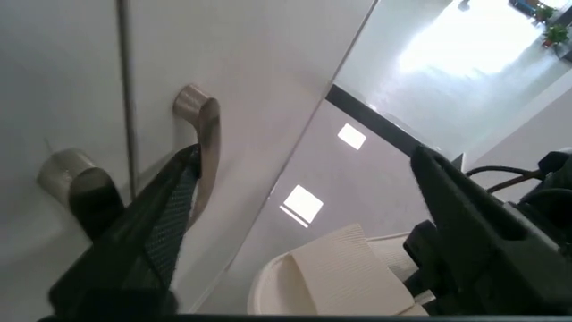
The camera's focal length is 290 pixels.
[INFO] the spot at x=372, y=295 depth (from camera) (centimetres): 22
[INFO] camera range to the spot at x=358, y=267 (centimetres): 23
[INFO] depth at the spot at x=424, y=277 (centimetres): 25
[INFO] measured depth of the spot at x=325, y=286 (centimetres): 22
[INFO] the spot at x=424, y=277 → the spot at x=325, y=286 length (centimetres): 9
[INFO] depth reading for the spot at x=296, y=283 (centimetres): 23
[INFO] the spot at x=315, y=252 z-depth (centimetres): 25
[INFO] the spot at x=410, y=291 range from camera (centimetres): 25
